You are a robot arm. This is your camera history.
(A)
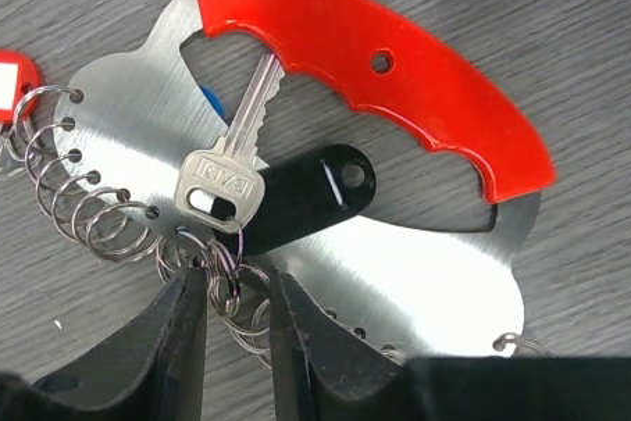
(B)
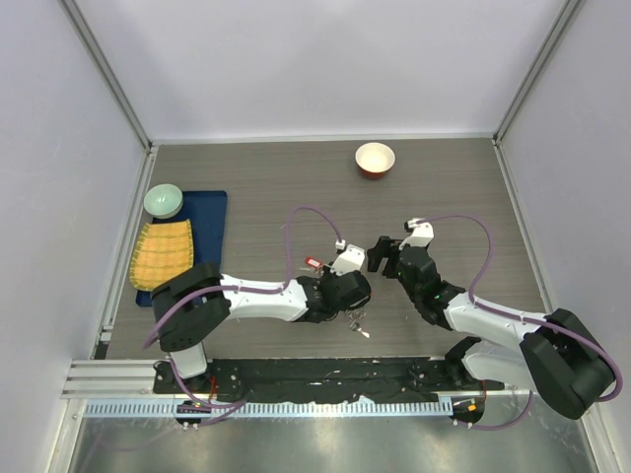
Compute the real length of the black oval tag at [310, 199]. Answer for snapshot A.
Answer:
I'd say 3.6 cm.
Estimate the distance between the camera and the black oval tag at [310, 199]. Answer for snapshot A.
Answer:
Looks like 15.5 cm.
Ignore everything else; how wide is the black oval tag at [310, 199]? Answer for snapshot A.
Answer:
Somewhere near 2.2 cm.
